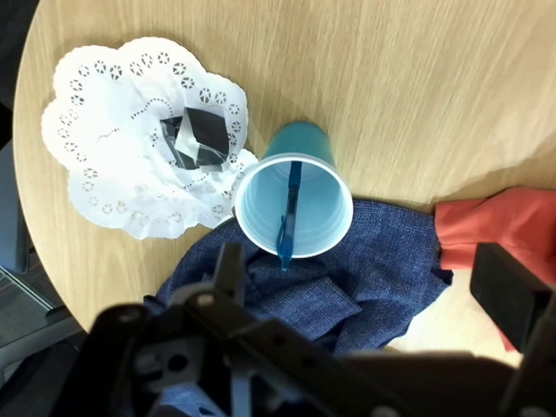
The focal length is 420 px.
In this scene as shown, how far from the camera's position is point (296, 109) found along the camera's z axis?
43.2cm

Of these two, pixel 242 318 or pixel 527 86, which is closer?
pixel 242 318

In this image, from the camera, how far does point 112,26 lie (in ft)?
1.290

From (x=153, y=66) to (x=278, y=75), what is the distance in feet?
0.397

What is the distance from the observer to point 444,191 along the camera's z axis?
0.473m

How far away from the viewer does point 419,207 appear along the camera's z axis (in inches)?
19.13

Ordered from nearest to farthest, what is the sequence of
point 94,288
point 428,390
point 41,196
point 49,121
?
point 428,390 → point 49,121 → point 41,196 → point 94,288

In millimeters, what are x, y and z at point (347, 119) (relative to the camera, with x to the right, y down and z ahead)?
(71, -91, 435)

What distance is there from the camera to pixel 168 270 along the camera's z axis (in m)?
0.523

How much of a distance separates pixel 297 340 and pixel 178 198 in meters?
0.384

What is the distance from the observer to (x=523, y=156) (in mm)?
446

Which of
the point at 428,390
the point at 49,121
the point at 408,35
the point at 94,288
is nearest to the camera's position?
the point at 428,390

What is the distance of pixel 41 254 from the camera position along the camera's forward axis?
0.525m

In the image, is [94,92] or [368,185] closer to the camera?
[94,92]

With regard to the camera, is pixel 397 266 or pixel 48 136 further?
pixel 397 266

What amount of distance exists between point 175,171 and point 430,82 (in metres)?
0.270

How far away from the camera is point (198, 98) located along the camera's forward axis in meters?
0.424

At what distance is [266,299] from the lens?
0.488m

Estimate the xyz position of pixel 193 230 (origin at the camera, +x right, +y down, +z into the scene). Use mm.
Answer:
(-99, 25, 497)

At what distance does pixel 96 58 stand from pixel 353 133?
0.260 metres

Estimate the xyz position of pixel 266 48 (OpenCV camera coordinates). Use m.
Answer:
(-0.011, -0.151, 0.401)

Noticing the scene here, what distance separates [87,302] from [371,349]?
37.4cm

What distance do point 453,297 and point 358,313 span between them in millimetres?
128
